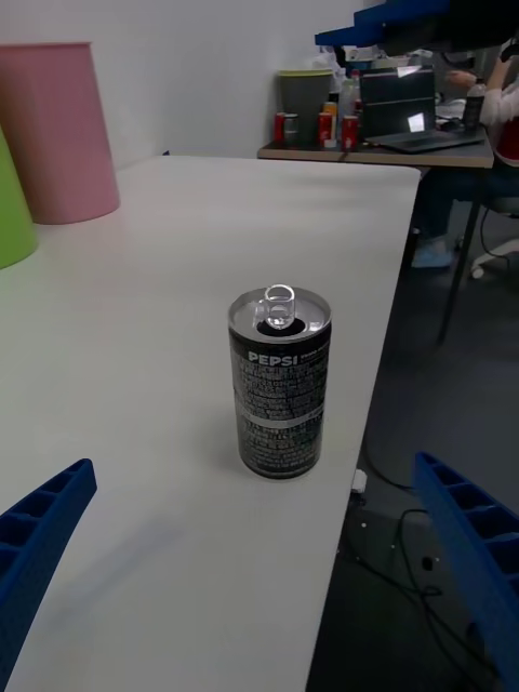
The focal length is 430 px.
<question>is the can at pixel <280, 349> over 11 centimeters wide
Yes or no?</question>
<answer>no</answer>
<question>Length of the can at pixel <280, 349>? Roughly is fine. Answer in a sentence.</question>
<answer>The maximum extent of the can at pixel <280, 349> is roughly 11 centimeters.</answer>
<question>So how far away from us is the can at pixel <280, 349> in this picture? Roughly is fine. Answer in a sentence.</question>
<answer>The depth of the can at pixel <280, 349> is 20 centimeters.</answer>
